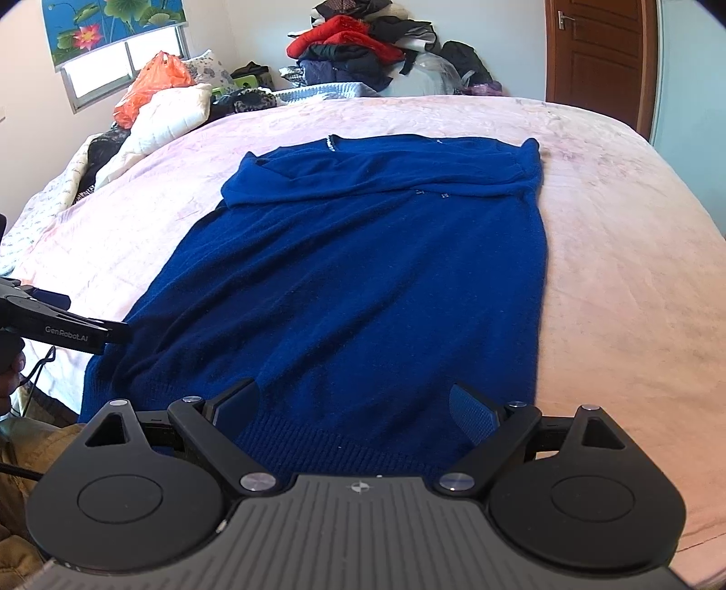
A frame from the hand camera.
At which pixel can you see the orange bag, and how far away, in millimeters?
150,86, 952 millimetres

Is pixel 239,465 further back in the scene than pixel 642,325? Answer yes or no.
no

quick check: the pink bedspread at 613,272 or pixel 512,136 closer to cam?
pink bedspread at 613,272

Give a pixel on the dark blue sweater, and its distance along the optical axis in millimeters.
372,272, 273 millimetres

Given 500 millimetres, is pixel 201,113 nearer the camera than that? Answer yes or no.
no

